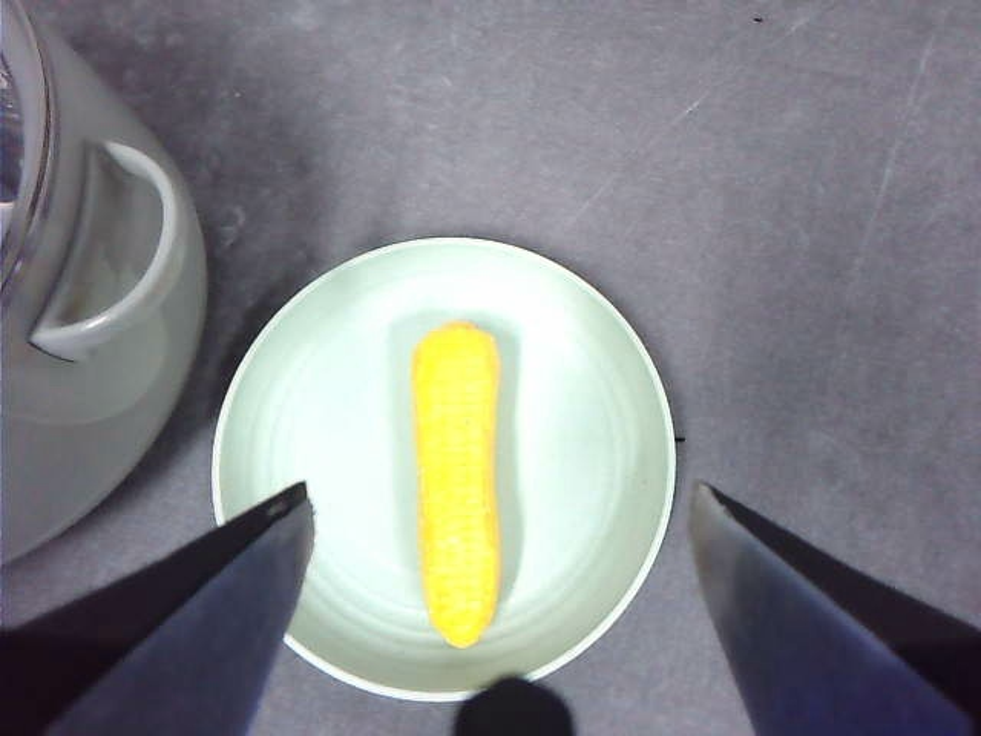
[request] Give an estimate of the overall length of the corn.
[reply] 135mm
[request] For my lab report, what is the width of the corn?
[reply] 33mm
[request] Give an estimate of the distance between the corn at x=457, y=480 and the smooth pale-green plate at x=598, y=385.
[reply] 86mm
